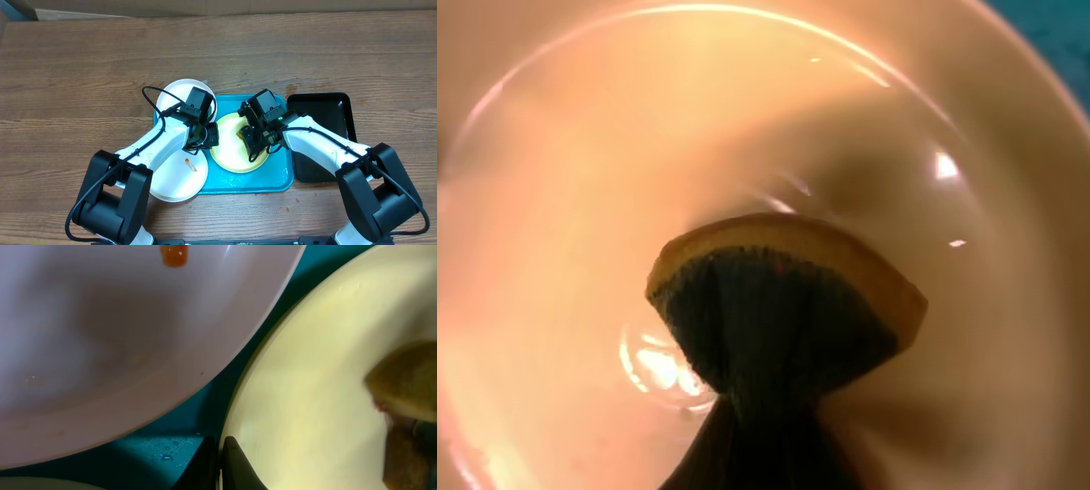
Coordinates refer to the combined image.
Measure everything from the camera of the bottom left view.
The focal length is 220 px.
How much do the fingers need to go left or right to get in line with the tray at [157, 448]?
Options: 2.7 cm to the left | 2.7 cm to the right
2.7 cm to the left
